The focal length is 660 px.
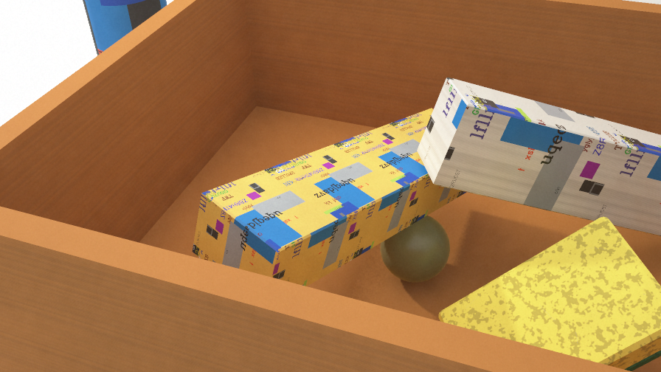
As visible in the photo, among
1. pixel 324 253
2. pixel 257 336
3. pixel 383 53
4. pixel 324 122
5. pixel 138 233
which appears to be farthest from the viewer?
pixel 324 122

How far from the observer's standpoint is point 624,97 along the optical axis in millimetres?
427

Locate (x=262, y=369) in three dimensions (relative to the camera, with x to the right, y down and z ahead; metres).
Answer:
(-0.025, 0.067, 0.238)

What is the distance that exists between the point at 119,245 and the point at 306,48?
28.5 cm

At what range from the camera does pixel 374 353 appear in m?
0.209

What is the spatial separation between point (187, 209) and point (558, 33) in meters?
0.267

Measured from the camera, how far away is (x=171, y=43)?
40.4 centimetres

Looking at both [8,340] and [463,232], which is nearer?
[8,340]

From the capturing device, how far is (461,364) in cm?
19.7

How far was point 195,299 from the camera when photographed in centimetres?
22.7

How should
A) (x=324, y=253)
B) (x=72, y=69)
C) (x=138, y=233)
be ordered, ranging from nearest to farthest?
1. (x=324, y=253)
2. (x=138, y=233)
3. (x=72, y=69)

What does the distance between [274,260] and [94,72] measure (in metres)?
0.161

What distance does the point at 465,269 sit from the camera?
0.390 metres

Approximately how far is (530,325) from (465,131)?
9.5cm

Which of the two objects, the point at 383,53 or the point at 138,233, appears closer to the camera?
the point at 138,233

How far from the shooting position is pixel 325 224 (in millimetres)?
281

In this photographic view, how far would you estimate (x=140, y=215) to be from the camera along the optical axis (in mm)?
409

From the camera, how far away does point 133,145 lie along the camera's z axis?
0.388 metres

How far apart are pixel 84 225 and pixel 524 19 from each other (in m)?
0.296

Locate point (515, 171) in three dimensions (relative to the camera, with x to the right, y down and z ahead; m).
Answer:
(0.092, -0.007, 0.327)

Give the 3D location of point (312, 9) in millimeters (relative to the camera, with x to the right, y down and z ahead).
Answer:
(-13, -127, 469)

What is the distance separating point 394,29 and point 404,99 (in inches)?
2.16
